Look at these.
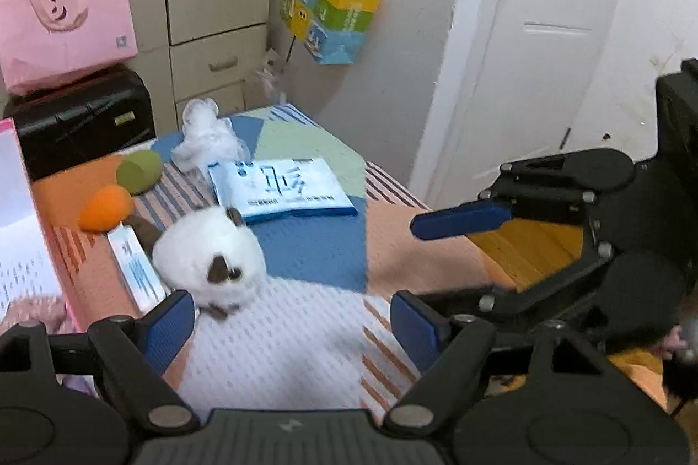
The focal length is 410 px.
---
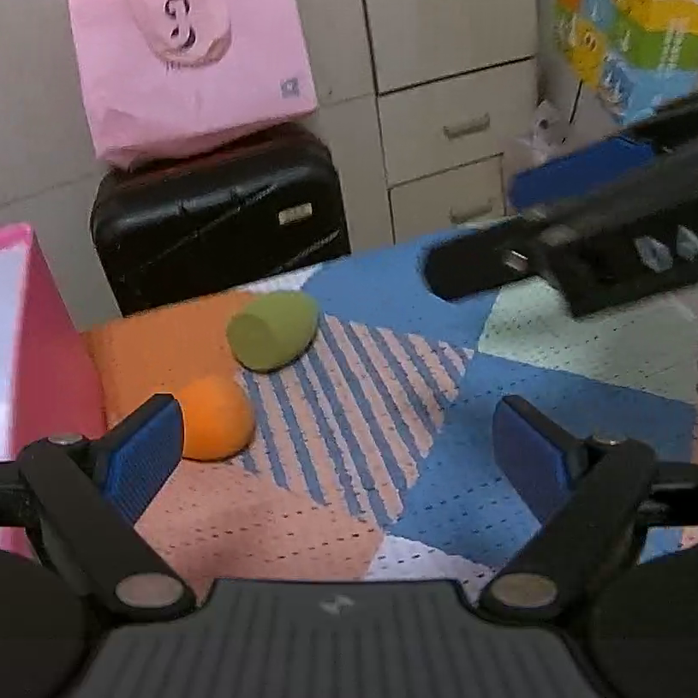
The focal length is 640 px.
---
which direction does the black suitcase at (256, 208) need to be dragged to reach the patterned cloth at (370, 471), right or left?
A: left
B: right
B
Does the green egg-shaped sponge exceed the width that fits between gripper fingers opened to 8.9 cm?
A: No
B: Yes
A
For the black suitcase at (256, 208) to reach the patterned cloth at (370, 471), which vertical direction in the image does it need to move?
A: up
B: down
B
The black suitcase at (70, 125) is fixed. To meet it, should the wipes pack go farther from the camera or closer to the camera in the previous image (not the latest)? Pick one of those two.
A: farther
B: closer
A
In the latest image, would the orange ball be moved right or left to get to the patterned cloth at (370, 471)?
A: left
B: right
B
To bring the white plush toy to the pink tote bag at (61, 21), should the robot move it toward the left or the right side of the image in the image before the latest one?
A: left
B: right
A
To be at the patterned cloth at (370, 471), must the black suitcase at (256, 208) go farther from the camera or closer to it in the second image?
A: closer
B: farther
A
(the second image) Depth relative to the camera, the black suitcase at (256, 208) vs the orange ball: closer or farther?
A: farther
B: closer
A
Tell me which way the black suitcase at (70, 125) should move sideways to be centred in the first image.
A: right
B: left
A
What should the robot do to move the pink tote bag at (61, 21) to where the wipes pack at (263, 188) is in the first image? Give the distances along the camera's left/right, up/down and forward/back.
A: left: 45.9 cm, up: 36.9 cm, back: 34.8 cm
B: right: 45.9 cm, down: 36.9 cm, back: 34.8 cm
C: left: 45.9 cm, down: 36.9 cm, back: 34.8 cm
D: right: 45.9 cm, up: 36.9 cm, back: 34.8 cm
B
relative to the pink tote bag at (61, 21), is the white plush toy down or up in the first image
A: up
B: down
B
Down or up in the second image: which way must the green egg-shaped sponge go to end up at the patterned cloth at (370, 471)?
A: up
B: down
B
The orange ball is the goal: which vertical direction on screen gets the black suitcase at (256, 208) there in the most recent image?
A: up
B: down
B
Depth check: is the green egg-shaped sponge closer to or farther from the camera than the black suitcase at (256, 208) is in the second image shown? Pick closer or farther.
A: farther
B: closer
B
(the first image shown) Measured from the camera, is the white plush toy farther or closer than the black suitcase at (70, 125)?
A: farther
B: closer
B
